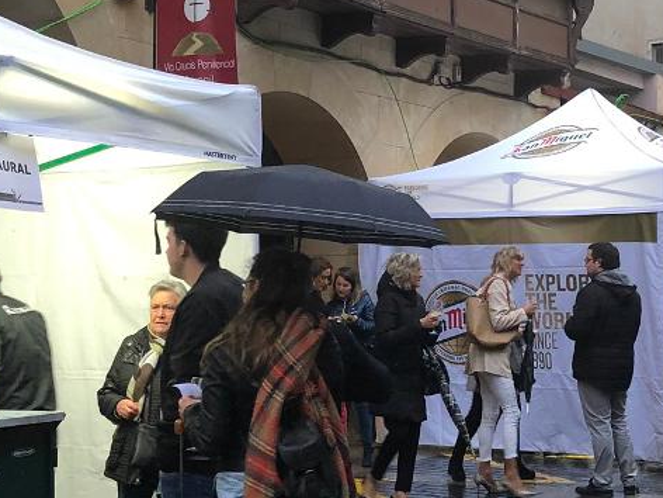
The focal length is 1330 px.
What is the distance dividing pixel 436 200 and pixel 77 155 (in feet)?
18.8

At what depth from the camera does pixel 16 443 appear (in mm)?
5641

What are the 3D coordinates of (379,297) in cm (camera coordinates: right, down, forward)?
(36, 36, 985)

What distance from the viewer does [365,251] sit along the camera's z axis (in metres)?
13.0

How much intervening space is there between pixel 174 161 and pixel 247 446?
3013mm

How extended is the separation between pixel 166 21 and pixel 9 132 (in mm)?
6457

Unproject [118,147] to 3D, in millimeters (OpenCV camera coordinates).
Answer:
(-965, -460, 6191)

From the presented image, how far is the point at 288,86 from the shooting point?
14.2 metres

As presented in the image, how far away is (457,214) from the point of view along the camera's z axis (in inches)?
485

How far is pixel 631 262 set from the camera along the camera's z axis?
11.5 meters

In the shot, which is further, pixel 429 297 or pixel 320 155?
pixel 320 155

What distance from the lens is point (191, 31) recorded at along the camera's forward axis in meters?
11.6

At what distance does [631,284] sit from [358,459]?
4.44m

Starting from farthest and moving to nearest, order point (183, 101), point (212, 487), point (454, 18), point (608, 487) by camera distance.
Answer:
point (454, 18)
point (608, 487)
point (183, 101)
point (212, 487)

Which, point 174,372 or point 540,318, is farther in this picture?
point 540,318

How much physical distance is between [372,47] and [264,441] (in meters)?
11.9

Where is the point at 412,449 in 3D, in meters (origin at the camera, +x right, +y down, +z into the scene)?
(0.59, 1.45, 9.55)

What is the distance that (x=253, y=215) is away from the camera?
177 inches

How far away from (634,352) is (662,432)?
1162mm

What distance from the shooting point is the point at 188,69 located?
11.7 metres

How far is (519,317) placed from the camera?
10.2 meters

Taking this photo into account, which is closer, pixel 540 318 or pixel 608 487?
pixel 608 487

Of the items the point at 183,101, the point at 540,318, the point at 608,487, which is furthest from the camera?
the point at 540,318
